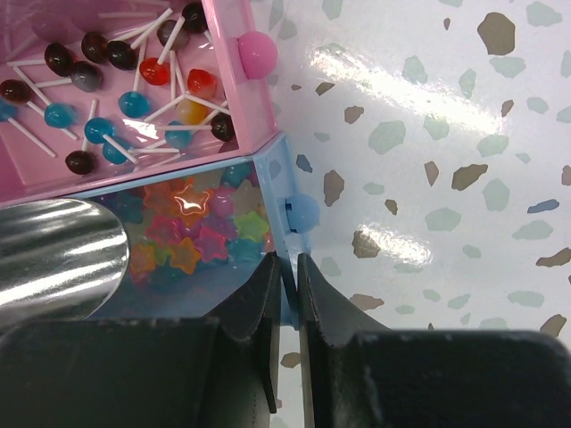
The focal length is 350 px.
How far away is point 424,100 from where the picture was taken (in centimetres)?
18.2

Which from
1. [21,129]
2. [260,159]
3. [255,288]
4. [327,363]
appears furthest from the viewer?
[21,129]

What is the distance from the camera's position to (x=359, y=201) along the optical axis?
20.2cm

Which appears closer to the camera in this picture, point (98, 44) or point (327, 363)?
point (327, 363)

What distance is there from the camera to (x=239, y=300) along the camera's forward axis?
0.092 meters

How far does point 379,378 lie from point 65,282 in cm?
15.6

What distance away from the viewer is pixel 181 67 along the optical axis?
0.601 ft

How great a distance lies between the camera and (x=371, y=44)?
0.176 meters

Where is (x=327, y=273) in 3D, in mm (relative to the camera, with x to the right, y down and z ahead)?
(22, 33, 218)

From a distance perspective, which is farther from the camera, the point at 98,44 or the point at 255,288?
the point at 98,44

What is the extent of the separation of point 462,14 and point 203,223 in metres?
0.172

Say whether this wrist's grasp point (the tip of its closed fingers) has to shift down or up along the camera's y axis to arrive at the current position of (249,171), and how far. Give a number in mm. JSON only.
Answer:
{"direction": "up", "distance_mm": 44}

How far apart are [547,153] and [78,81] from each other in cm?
24.9

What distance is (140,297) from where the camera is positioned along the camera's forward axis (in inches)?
8.21

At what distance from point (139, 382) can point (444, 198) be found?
195 millimetres

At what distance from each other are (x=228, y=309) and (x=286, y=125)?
0.130 metres

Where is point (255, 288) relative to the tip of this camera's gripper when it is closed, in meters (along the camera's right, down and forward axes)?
(-0.009, 0.002, -0.048)

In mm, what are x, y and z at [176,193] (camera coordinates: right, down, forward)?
(-66, -15, 199)

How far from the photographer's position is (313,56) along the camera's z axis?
0.180 metres

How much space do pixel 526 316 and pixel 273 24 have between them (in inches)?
8.87

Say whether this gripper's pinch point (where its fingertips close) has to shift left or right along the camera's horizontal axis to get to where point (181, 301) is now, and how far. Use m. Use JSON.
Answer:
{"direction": "left", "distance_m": 0.060}

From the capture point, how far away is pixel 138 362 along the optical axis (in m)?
0.031

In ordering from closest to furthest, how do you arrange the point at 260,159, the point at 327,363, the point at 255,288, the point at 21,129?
1. the point at 327,363
2. the point at 255,288
3. the point at 260,159
4. the point at 21,129

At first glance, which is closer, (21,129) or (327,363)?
(327,363)

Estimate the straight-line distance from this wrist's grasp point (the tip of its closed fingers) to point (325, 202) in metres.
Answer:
0.064

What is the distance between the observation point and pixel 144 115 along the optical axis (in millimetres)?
193

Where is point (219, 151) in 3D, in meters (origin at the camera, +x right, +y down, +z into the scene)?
(-0.035, -0.033, 0.171)
